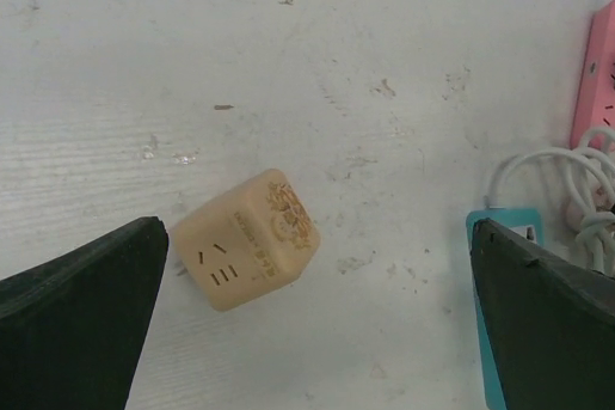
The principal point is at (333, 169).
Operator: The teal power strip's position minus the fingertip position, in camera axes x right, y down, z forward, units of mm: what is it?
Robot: (154, 20, 253)
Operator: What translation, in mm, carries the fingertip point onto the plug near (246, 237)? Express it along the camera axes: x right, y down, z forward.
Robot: (-40, 19, 120)
